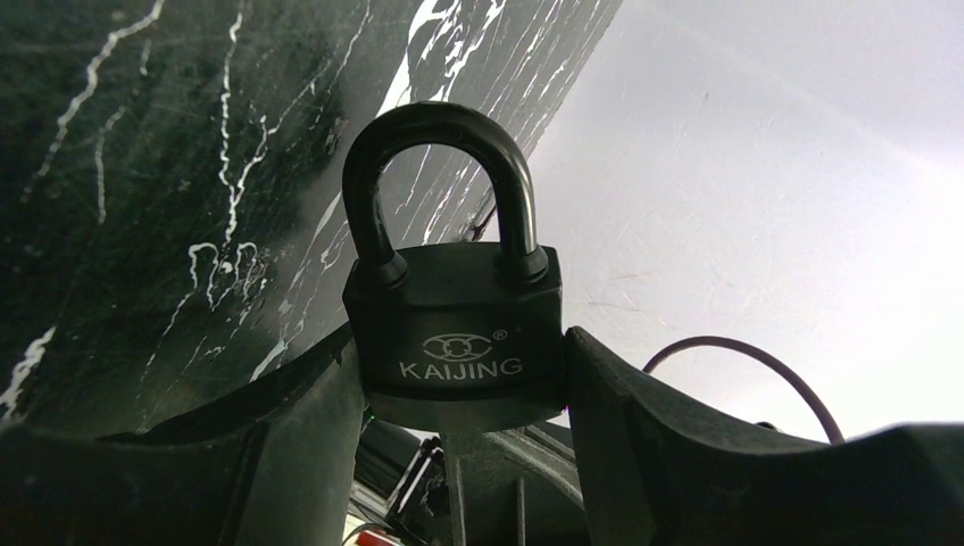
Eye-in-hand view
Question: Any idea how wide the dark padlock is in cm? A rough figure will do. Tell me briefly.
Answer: I'd put it at 5 centimetres.

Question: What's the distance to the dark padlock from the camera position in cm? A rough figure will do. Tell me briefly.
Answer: It's 12 centimetres away.

